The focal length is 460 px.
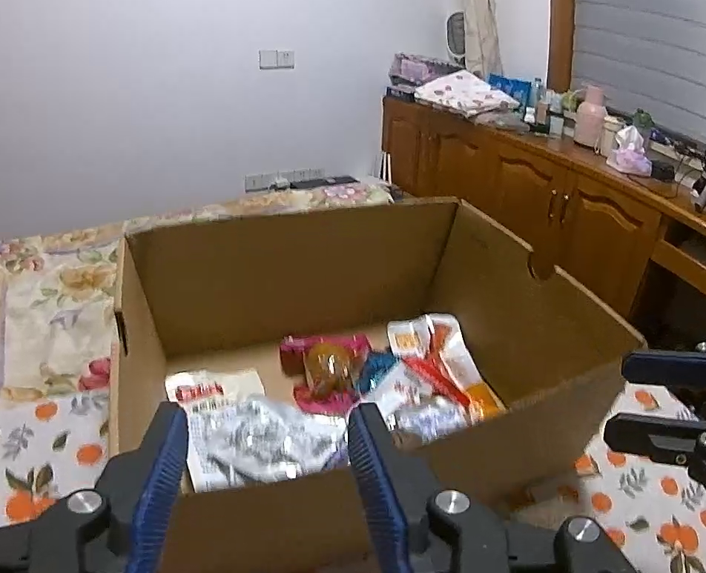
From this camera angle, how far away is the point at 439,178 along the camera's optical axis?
2.011m

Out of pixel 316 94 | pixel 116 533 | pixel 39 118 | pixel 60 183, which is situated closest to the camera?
pixel 116 533

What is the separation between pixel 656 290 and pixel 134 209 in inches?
83.53

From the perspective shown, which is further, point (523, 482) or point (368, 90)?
point (368, 90)

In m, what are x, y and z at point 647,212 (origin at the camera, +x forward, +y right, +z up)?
(1.150, 0.898, 0.221)

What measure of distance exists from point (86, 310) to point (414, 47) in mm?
2053

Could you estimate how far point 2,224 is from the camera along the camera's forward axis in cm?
155.7

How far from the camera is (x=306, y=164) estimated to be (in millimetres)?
2210

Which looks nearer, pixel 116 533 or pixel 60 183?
pixel 116 533

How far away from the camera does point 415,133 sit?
2.066m

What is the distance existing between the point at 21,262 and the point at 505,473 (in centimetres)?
117.8

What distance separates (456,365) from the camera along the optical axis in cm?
37.5

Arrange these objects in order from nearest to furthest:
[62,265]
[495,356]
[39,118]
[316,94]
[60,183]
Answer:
[495,356] → [62,265] → [39,118] → [60,183] → [316,94]

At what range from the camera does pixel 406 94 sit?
2.045 m

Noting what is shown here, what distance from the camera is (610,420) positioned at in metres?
0.166

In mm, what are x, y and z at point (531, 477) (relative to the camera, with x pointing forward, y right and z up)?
(270, 124, -124)

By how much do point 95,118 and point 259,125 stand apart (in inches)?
29.48

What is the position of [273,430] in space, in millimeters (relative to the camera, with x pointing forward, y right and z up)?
(276, -49, -91)

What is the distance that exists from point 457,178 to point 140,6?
1513 millimetres

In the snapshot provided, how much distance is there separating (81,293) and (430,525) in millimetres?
1051

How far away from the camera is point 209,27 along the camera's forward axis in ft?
5.380

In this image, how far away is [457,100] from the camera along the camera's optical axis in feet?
5.576

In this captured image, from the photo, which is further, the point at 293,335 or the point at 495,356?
the point at 293,335
